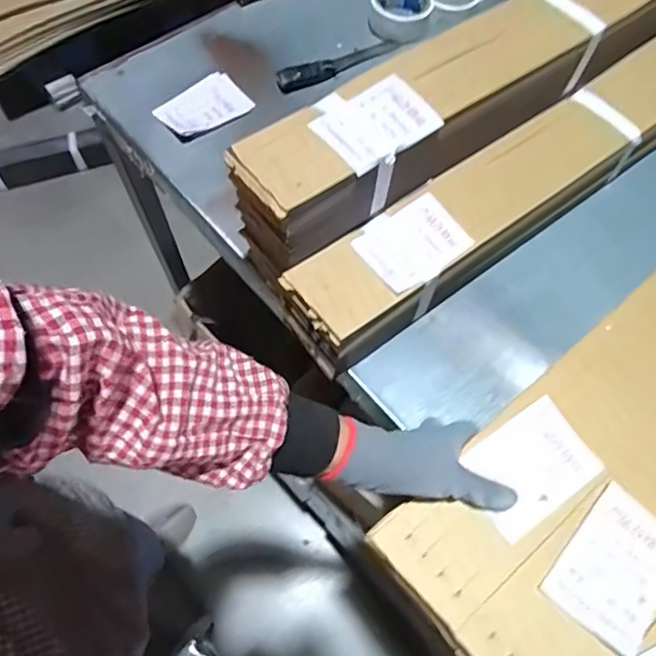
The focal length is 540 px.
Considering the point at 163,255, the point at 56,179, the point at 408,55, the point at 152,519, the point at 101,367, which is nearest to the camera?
the point at 101,367

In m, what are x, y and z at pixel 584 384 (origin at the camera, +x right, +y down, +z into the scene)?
(0.235, 0.052, 0.502)

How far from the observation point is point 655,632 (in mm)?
404

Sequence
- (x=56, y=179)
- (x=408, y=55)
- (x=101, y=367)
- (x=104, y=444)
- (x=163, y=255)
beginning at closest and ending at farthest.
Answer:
(x=101, y=367), (x=104, y=444), (x=408, y=55), (x=163, y=255), (x=56, y=179)

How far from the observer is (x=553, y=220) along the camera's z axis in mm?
681

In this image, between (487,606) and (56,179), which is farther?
(56,179)

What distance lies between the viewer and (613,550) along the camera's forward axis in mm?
430

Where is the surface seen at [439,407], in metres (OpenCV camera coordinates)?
(0.118, 0.084, 0.577)

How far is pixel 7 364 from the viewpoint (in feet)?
0.731

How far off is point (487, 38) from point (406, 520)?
0.482 m

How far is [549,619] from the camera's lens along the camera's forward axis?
16.18 inches

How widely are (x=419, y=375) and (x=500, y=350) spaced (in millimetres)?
98

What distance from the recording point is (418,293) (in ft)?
1.791

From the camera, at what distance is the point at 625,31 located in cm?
63.7

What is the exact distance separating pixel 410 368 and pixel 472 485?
177mm

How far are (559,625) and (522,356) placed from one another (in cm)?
27.9

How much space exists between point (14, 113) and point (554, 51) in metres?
2.003

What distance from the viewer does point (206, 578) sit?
48.58 inches

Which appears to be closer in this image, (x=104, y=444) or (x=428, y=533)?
(x=104, y=444)

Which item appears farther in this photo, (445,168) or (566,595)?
(445,168)

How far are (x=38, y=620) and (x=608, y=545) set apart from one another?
43.9cm

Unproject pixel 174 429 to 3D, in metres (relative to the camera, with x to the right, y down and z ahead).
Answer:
(-0.091, 0.061, 0.321)

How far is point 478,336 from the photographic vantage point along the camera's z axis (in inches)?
24.20
